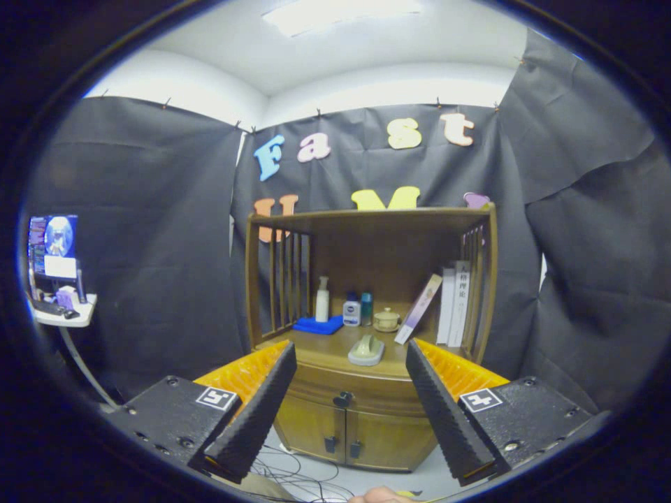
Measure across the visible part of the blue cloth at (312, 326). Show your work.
Actual size ≈ 16.3 cm
Endpoints: (293, 328), (342, 324)
Size in the image = √((342 − 293)² + (328 − 324)²) = 49 px
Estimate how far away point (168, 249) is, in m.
0.937
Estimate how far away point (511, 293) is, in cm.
87.8
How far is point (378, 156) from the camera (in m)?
1.195
